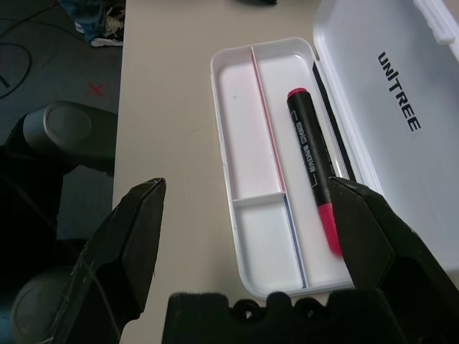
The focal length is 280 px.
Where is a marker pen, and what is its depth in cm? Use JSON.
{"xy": [314, 166], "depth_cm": 19.5}
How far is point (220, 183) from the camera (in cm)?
20.7
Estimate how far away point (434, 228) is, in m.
0.138
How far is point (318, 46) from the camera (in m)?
0.229
